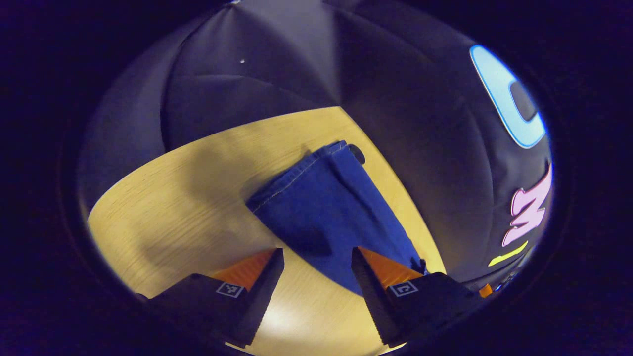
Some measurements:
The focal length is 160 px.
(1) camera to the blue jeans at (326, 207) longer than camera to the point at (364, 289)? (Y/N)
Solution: Y.
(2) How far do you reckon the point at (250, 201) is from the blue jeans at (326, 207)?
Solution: Roughly 4.1 in.
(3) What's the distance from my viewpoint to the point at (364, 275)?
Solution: About 3.9 in from the camera.
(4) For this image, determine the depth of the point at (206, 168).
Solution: Roughly 6.3 in.
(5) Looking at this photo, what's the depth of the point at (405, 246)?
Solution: 11.2 in or so.
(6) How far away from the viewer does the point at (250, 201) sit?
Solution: The point at (250, 201) sits about 6.8 in away.
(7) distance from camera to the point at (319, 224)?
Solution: 8.0 in, roughly.
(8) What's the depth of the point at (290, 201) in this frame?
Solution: That's 7.7 in.
